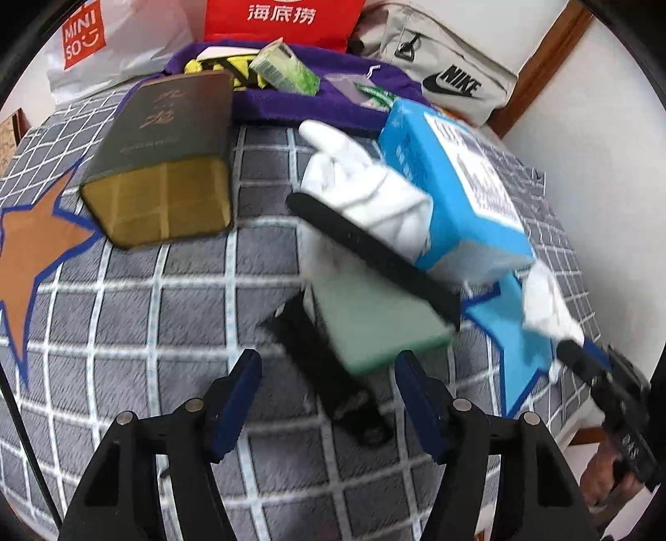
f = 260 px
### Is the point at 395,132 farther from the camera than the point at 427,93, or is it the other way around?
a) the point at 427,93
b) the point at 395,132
a

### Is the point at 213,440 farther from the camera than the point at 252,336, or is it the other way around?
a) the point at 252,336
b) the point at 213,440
a

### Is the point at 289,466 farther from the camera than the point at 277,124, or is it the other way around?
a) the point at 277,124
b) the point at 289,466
a

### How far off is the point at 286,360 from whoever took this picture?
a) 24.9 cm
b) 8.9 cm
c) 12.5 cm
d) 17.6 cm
c

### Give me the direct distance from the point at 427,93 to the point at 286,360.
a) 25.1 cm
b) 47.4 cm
b

